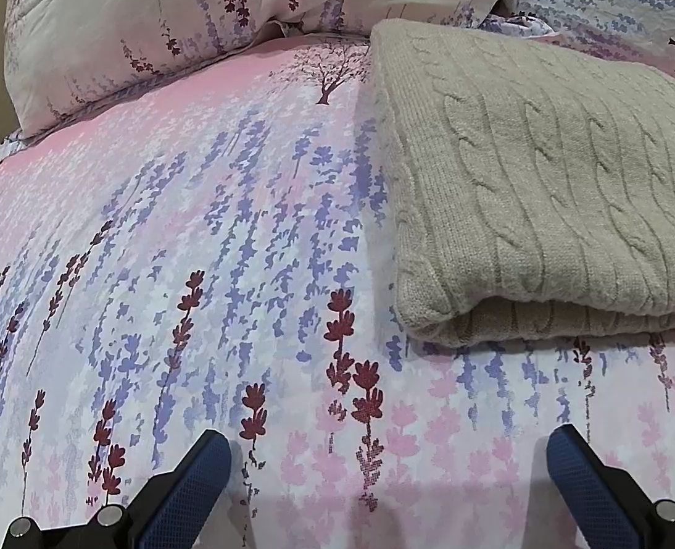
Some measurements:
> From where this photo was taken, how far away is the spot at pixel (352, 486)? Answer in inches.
The camera is 3.9 in from the spot at pixel (352, 486).
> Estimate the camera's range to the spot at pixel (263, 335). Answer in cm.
Somewhere near 13.3 cm.
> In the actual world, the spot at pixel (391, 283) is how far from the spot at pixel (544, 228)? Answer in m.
Around 0.057 m, point to point.
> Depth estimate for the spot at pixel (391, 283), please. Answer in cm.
The depth is 13.6 cm.
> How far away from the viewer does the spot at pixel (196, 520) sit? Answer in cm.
7.9 cm from the camera.
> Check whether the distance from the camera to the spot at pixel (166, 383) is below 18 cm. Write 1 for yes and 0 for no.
1
